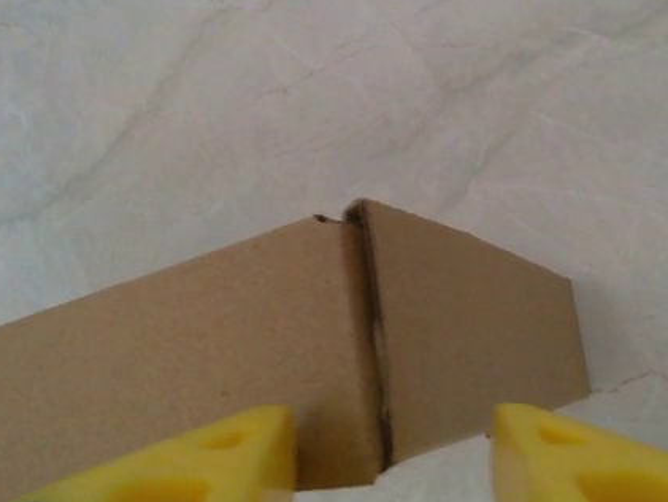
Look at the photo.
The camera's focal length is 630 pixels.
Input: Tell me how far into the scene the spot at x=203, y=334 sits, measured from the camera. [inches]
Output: Its depth is about 4.5 in.
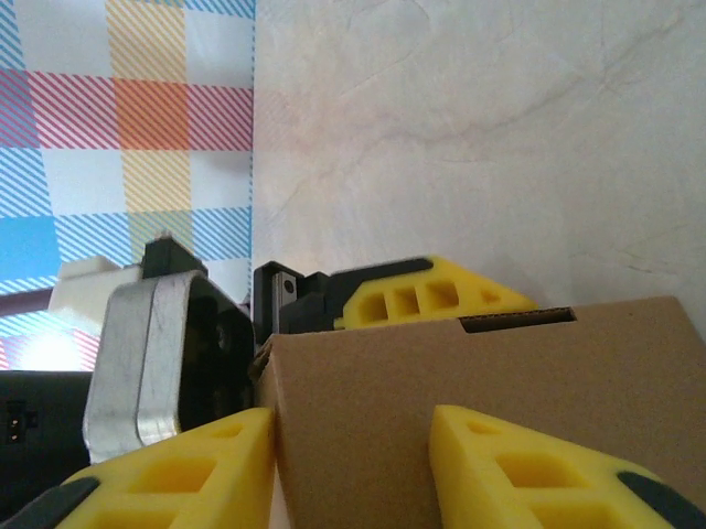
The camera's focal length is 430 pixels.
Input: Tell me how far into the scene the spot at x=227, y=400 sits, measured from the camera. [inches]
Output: Its depth is about 4.8 in.
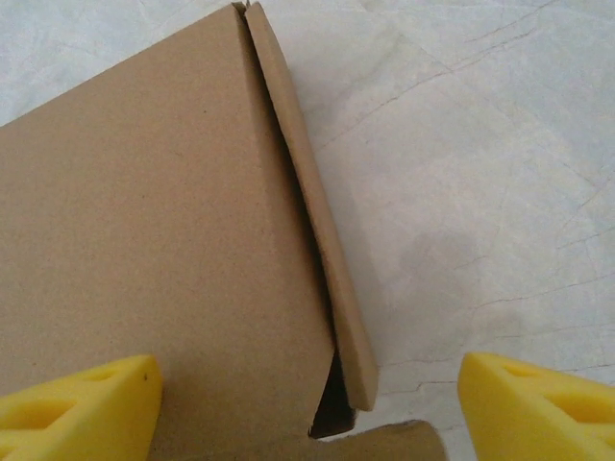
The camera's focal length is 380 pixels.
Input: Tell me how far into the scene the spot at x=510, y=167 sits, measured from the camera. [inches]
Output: Its depth is about 5.4 in.
